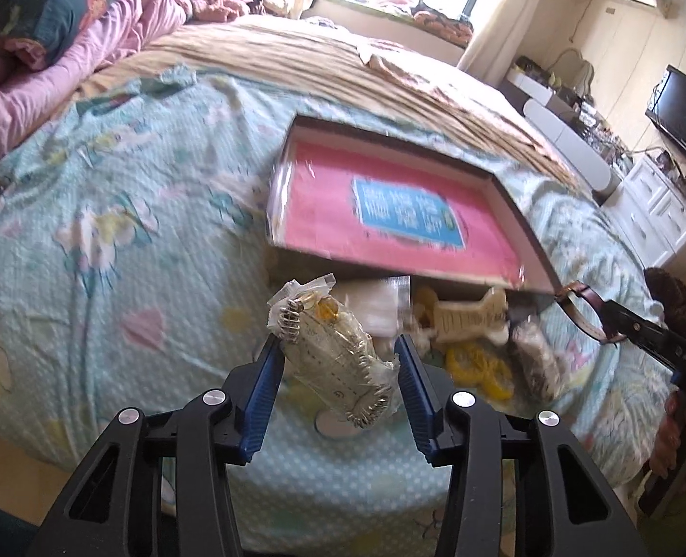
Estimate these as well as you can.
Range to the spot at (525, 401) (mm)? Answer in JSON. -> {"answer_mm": 200}
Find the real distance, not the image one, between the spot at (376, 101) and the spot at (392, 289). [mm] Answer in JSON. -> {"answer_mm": 518}
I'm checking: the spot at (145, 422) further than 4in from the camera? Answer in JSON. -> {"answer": false}
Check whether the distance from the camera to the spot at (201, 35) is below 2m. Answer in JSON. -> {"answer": true}
